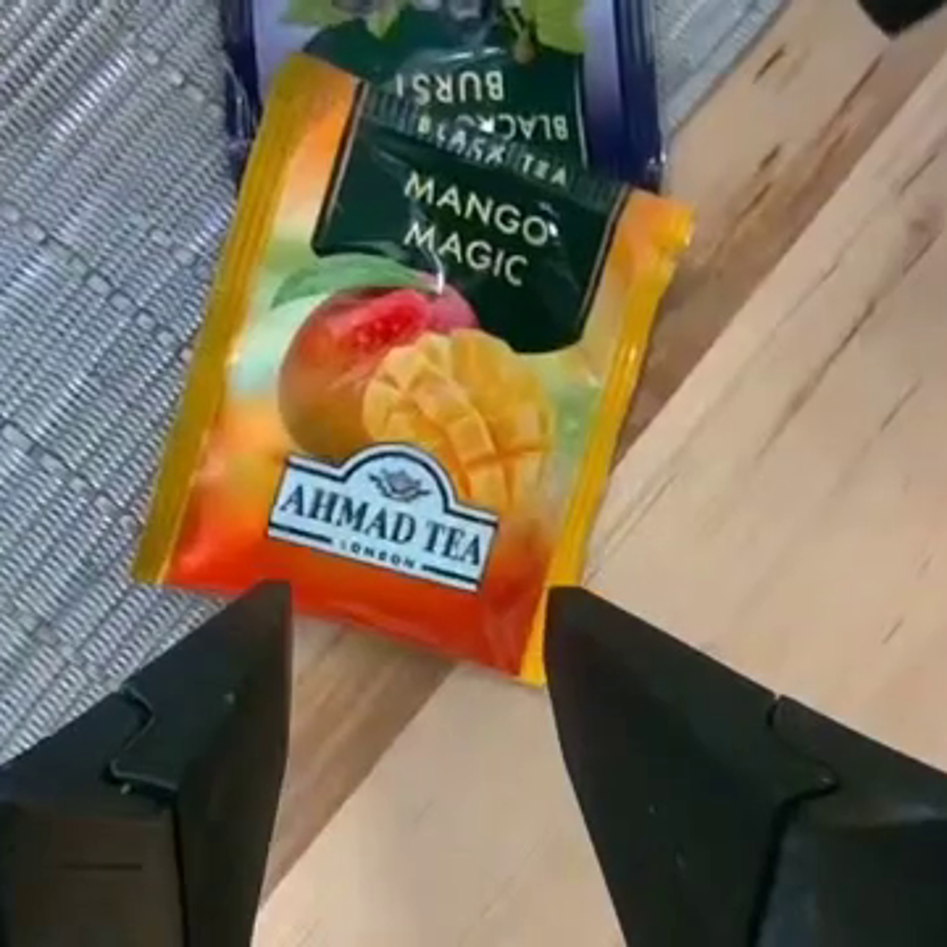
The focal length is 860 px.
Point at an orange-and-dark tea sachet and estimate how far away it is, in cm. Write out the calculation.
Location: (443, 267)
Endpoints: (334, 616), (489, 136)
Size in pixels = sqrt((489 - 334)^2 + (616 - 136)^2) = 504 px
True size ≈ 7.3 cm
Distance = focal length * true size / size in pixels = 860 * 7.3 / 504 = 12.5 cm
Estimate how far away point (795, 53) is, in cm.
13.5
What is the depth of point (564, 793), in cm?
13.1
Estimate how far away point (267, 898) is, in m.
0.12
